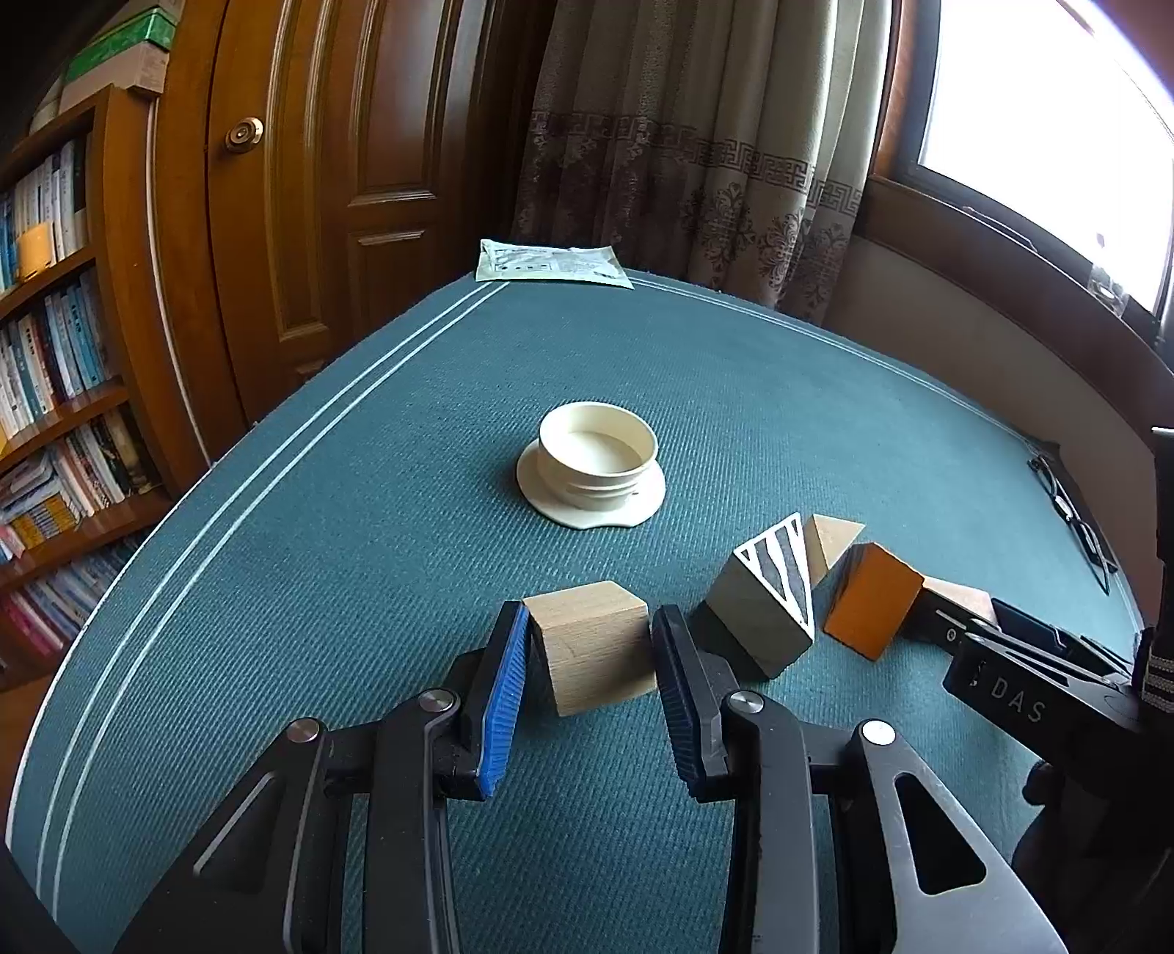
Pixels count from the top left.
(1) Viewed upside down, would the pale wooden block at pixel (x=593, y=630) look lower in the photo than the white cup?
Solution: No
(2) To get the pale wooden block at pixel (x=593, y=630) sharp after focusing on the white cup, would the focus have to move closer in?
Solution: Yes
